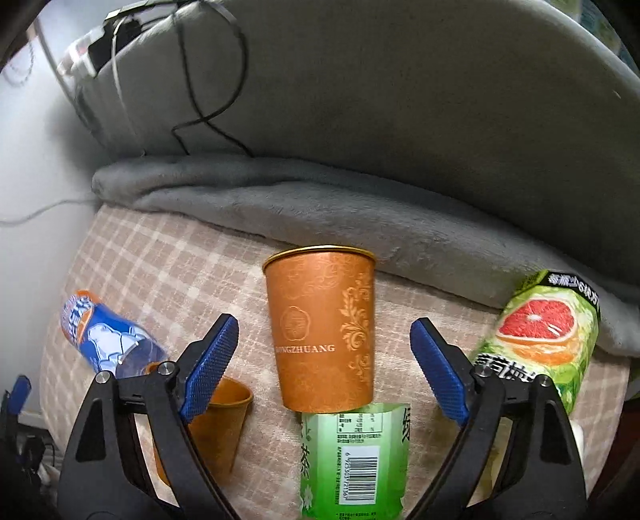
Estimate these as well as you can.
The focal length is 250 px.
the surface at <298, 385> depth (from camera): 10.4 cm
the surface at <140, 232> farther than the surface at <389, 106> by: 11.6 cm
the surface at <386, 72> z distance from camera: 9.5 cm
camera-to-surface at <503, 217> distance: 14.0 cm
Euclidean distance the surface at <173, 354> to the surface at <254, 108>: 19.7 cm
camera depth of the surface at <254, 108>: 14.1 cm
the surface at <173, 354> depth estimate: 16.4 cm
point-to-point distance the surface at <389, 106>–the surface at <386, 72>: 2.1 cm
